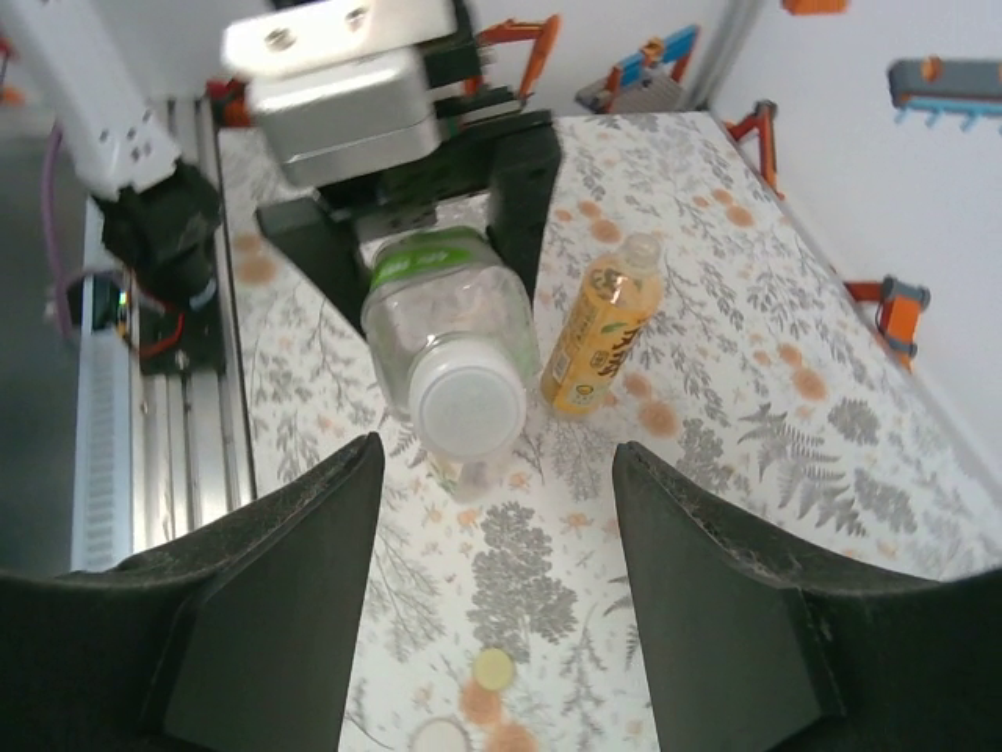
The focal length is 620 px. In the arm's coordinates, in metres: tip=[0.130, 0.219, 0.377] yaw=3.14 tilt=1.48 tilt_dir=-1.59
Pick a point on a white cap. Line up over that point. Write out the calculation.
White cap: pixel (464, 408)
Spot straight below the gripper: (414, 683)
Error right in the image ≈ -0.008 m (as if seen from straight overhead; perspective puts the point's pixel right of the landing spot)
Error up in the image ≈ 0.018 m
Image right, in the arm's axes = (cos(yaw), sin(yaw)) = (cos(3.14), sin(3.14)) = (-1.000, 0.002)
Image up, in the arm's axes = (-sin(yaw), cos(yaw)) = (-0.002, -1.000)
Move = error right · image right + error up · image up = -0.008 · (-1.000, 0.002) + 0.018 · (-0.002, -1.000) = (0.008, -0.018) m
New position = tip + move = (0.130, 0.219) + (0.008, -0.018) = (0.138, 0.201) m
Length of the move = √(0.008² + (-0.018)²) = 0.01970 m
Lined up already (within 0.02 m)? 0.01970 < 0.02, so yes
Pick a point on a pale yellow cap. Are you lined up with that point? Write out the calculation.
Pale yellow cap: pixel (495, 669)
Spot straight below the gripper: (414, 683)
Error right in the image ≈ 0.060 m
Error up in the image ≈ 0.011 m
Image right, in the arm's axes = (cos(yaw), sin(yaw)) = (cos(3.14), sin(3.14)) = (-1.000, 0.002)
Image up, in the arm's axes = (-sin(yaw), cos(yaw)) = (-0.002, -1.000)
Move = error right · image right + error up · image up = 0.060 · (-1.000, 0.002) + 0.011 · (-0.002, -1.000) = (-0.060, -0.011) m
New position = tip + move = (0.130, 0.219) + (-0.060, -0.011) = (0.070, 0.208) m
Length of the move = √((-0.060)² + (-0.011)²) = 0.061 m
Lined up (within 0.02 m)? 0.061 ≥ 0.02, so no
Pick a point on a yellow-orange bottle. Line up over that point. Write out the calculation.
Yellow-orange bottle: pixel (601, 325)
Spot straight below the gripper: (414, 683)
Error right in the image ≈ 0.116 m
Error up in the image ≈ 0.231 m
Image right, in the arm's axes = (cos(yaw), sin(yaw)) = (cos(3.14), sin(3.14)) = (-1.000, 0.002)
Image up, in the arm's axes = (-sin(yaw), cos(yaw)) = (-0.002, -1.000)
Move = error right · image right + error up · image up = 0.116 · (-1.000, 0.002) + 0.231 · (-0.002, -1.000) = (-0.116, -0.231) m
New position = tip + move = (0.130, 0.219) + (-0.116, -0.231) = (0.014, -0.012) m
Length of the move = √((-0.116)² + (-0.231)²) = 0.258 m
Lined up already (within 0.02 m)? 0.258 ≥ 0.02, so no
